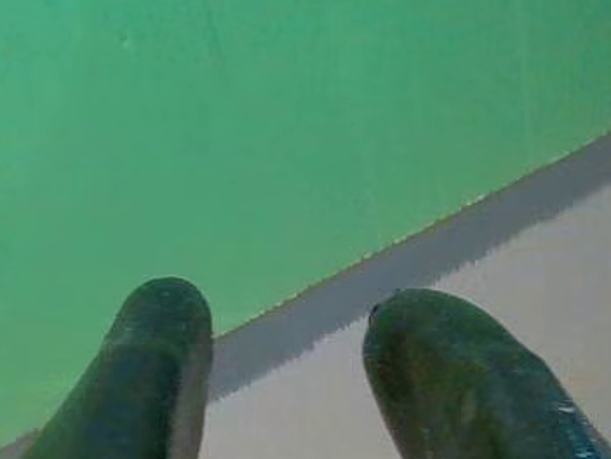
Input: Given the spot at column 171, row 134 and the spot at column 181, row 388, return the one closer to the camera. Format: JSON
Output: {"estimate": "spot at column 181, row 388"}
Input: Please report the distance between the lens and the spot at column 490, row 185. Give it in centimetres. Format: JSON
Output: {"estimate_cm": 33.2}
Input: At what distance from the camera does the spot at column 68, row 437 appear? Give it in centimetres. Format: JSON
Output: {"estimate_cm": 6.2}
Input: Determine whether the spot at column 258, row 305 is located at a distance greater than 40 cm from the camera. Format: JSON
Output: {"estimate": false}
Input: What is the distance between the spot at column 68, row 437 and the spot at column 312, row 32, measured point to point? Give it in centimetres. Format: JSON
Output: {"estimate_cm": 21.4}
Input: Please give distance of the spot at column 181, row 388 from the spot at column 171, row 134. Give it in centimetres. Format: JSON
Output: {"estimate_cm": 18.1}
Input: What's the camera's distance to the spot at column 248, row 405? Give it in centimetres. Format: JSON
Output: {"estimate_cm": 32.8}
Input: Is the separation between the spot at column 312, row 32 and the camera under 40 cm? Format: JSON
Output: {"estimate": true}
